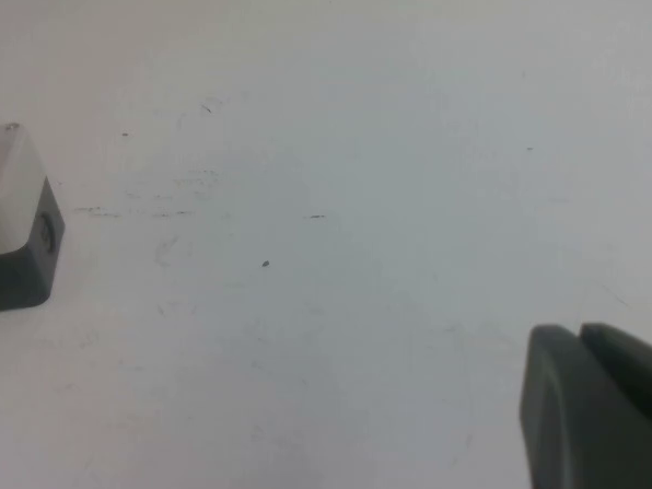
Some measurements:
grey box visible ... 1
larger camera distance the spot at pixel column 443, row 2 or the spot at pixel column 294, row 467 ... spot at pixel column 443, row 2
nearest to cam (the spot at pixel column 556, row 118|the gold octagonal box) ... not in this picture
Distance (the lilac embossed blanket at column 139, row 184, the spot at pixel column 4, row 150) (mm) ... lilac embossed blanket not found
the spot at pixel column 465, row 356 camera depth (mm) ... 284
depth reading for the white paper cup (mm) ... white paper cup not visible
